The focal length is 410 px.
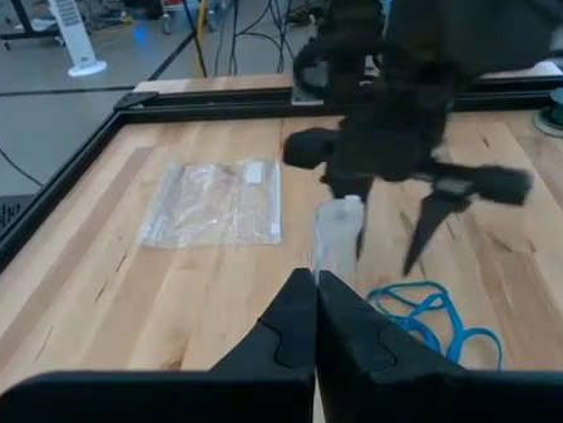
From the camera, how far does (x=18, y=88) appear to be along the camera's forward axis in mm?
2961

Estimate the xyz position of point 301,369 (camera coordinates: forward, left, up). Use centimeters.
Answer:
(5.6, -0.3, -2.2)

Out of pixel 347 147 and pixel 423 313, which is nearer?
pixel 347 147

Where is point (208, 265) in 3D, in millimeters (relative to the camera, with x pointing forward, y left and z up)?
(402, 72, -54)

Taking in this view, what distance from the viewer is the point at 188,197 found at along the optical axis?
494 mm

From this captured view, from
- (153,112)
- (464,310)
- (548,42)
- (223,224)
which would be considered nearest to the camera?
(548,42)

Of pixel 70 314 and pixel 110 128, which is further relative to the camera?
pixel 110 128

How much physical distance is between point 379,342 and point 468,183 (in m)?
0.250

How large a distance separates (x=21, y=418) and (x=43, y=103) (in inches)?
125.10

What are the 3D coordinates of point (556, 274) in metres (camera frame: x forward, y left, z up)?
(0.357, -0.242, -0.056)

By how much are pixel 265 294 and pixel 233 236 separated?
0.089 m

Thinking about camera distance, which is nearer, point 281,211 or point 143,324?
point 143,324

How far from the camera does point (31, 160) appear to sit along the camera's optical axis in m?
2.095

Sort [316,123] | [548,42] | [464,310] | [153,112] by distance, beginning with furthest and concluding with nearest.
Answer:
[153,112]
[316,123]
[464,310]
[548,42]

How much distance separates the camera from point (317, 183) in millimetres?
494

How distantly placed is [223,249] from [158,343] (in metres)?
0.117

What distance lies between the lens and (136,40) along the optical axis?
3.656 m

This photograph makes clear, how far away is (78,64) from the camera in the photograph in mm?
3089

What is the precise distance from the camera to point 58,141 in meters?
2.236

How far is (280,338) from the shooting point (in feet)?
0.218

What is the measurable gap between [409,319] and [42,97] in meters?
3.140

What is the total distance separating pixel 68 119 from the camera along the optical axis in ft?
7.996

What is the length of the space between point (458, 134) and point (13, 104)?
10.028ft
